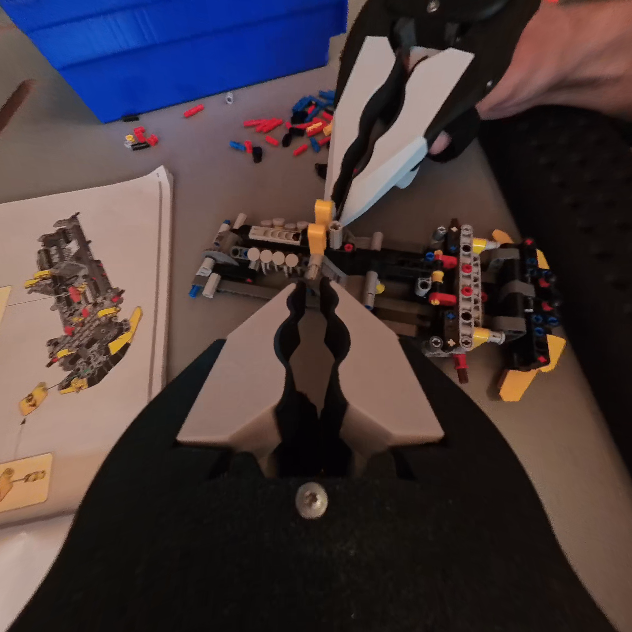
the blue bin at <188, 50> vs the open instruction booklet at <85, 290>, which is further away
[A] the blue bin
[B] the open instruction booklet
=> A
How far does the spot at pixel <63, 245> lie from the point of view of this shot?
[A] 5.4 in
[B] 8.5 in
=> B
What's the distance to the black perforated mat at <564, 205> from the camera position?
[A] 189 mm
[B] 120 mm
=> A
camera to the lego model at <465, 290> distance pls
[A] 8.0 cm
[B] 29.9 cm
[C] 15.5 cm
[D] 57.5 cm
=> C
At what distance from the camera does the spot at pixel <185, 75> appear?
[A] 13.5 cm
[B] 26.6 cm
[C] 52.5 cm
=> B
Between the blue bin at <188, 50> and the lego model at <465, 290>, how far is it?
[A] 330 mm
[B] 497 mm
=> A
